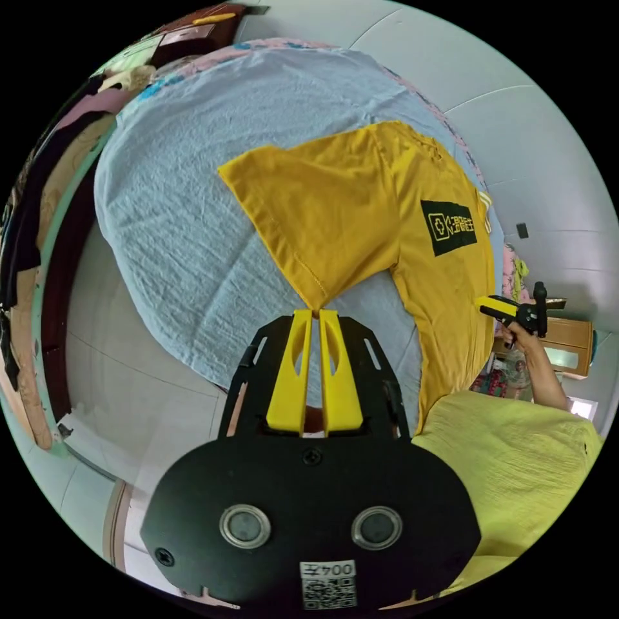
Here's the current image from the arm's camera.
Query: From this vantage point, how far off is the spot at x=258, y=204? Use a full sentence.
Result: Measured from the camera, the spot at x=258, y=204 is 18.7 centimetres away.
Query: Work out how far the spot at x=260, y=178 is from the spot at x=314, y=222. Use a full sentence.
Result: The distance from the spot at x=260, y=178 to the spot at x=314, y=222 is 8.9 centimetres.
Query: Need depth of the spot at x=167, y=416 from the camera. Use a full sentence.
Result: In this image, the depth of the spot at x=167, y=416 is roughly 89.1 centimetres.
